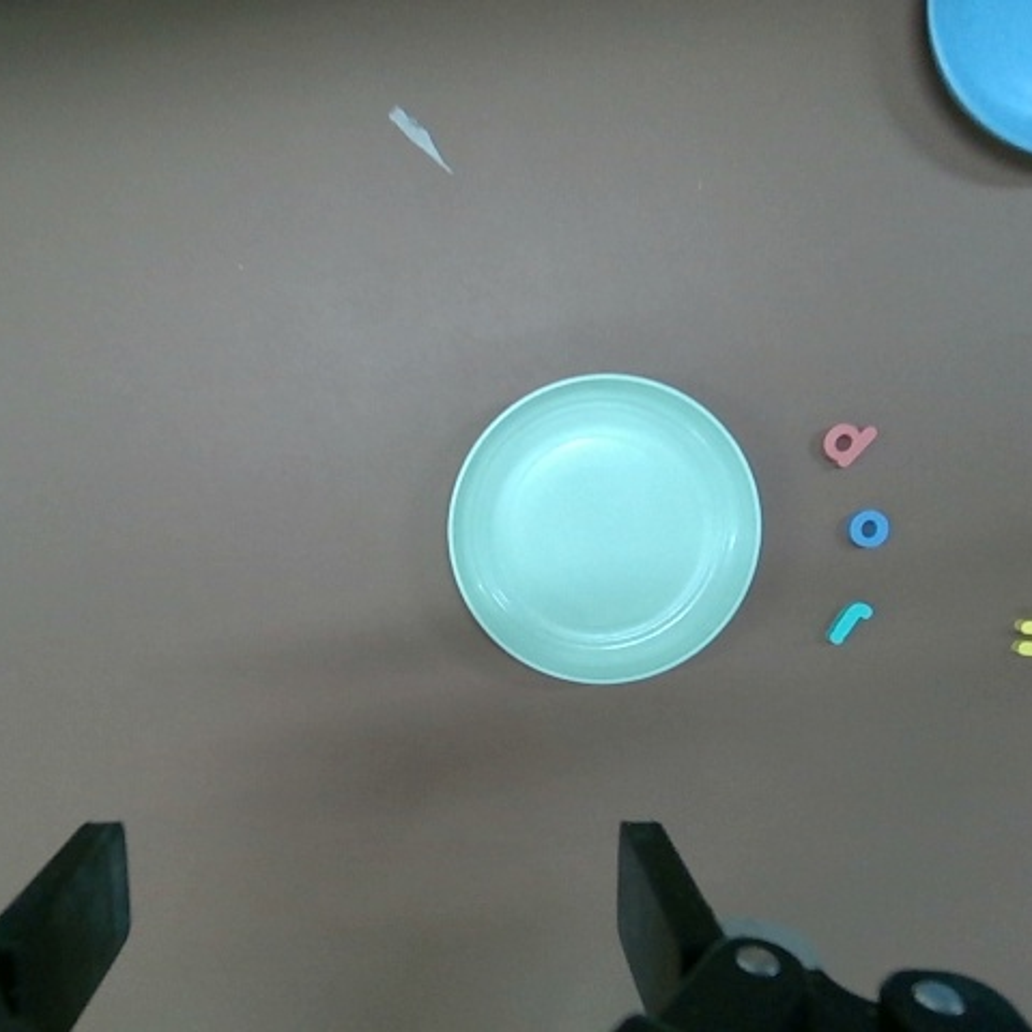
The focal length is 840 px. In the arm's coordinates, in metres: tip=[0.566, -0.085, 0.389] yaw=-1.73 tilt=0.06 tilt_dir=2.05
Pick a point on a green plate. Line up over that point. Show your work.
Green plate: pixel (605, 504)
Going straight down, the gripper lands at: (443, 544)
Gap right in the image ≈ 0.107 m
Gap up in the image ≈ 0.026 m
Image right, in the arm's axes = (cos(yaw), sin(yaw)) = (cos(-1.73), sin(-1.73)) = (-0.159, -0.987)
Image up, in the arm's axes = (-sin(yaw), cos(yaw)) = (0.987, -0.159)
Move = gap right * image right + gap up * image up = 0.107 * (-0.159, -0.987) + 0.026 * (0.987, -0.159) = (0.009, -0.110) m
Goal = tip + move = (0.566, -0.085) + (0.009, -0.110) = (0.575, -0.195) m
Length of the move = sqrt(0.009^2 + (-0.110)^2) = 0.110 m
Lined up already (within 0.02 m)? 0.110 >= 0.02, so no
